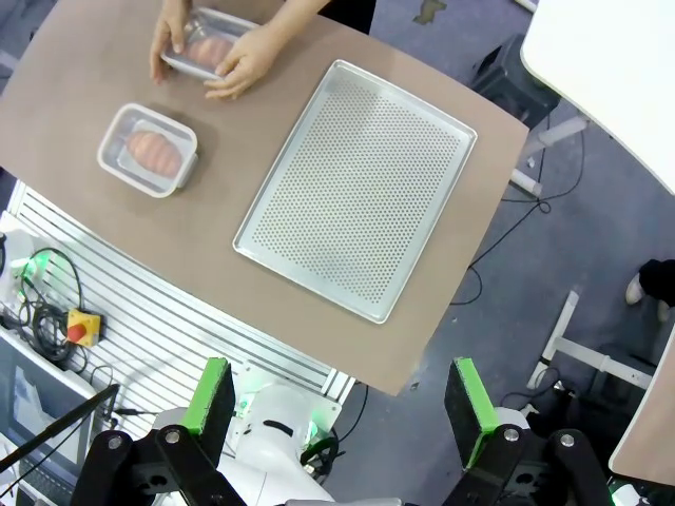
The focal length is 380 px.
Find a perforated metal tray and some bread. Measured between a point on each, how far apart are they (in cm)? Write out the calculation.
Perforated metal tray: pixel (343, 215), depth ≈ 67.6 cm
Bread: pixel (155, 153), depth ≈ 62.6 cm
Difference across the image ≈ 36.3 cm
Depth difference = 67.6 - 62.6 = 5.0 cm
Distance = √(difference across the image² + depth difference²) = √(36.3² + 5.0²) = 36.6 cm
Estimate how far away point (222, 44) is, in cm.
61.8
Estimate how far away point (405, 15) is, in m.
1.549
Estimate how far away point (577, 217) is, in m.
1.603
